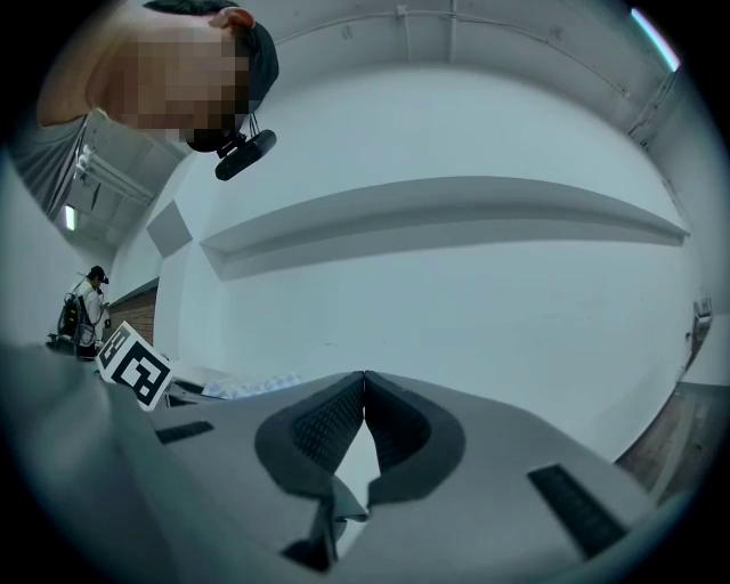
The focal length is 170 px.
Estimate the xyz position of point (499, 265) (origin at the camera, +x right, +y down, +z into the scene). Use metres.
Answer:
(0.447, -0.084, 0.493)

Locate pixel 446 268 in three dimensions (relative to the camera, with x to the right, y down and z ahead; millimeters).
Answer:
(260, -70, 524)

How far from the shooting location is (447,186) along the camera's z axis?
0.450 metres

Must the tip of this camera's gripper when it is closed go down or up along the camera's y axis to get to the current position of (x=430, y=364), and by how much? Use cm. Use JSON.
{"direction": "down", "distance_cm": 17.1}

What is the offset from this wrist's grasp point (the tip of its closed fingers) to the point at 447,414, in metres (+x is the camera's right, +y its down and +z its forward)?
(0.041, -0.002, -0.048)

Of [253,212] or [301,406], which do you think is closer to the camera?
[301,406]

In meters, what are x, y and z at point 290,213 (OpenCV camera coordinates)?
(-0.250, -0.255, 0.522)

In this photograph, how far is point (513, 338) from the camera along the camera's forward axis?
44.3cm

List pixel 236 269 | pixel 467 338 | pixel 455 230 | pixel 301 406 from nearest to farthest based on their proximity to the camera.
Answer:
pixel 301 406 < pixel 467 338 < pixel 455 230 < pixel 236 269

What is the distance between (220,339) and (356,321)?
2.123 ft

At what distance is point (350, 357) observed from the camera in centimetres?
52.6

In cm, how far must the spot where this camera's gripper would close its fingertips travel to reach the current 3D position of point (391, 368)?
44.3

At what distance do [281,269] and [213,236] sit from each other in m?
0.331

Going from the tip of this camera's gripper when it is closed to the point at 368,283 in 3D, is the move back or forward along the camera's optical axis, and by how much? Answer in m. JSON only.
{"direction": "forward", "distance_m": 0.453}

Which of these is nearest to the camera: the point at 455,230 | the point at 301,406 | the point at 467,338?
the point at 301,406

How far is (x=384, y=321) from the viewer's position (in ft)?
1.735

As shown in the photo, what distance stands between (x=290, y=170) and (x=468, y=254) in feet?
2.114

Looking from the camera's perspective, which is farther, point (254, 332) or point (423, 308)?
point (254, 332)

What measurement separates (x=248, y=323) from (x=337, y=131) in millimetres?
777

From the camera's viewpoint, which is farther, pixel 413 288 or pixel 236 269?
pixel 236 269

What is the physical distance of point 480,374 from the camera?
0.445 m

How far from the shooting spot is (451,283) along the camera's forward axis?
0.513 meters

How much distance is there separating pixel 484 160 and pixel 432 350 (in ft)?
2.003

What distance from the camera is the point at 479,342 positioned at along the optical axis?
1.523 feet

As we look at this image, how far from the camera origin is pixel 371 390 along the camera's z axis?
94 mm

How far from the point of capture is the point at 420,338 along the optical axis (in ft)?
1.643

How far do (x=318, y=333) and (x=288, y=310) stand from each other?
0.146m
